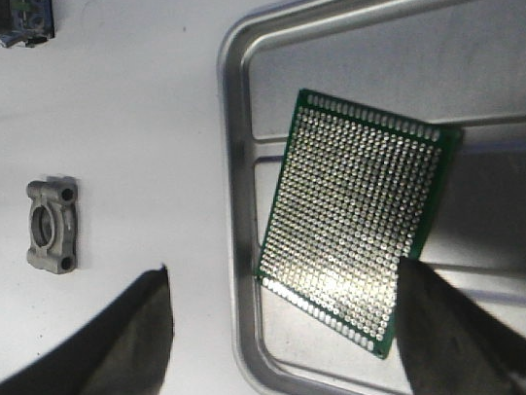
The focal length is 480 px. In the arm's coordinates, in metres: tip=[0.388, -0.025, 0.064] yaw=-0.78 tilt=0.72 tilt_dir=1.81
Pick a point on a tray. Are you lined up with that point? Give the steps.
Tray: at (472, 39)
Spot straight below the gripper: (385, 262)
Error right in the picture ≈ 0.029 m
Error up in the picture ≈ 0.069 m
Picture right, in the arm's axes = (cos(yaw), sin(yaw)) = (cos(-0.78), sin(-0.78)) = (0.711, -0.703)
Picture up, in the arm's axes = (-sin(yaw), cos(yaw)) = (0.703, 0.711)
Move = error right · picture right + error up · picture up = 0.029 · (0.711, -0.703) + 0.069 · (0.703, 0.711) = (0.069, 0.029) m
Goal = tip + move = (0.388, -0.025) + (0.069, 0.029) = (0.457, 0.004) m
Distance to move = √(0.069² + 0.029²) = 0.075 m
Lined up (within 0.02 m)? 0.075 ≥ 0.02, so no
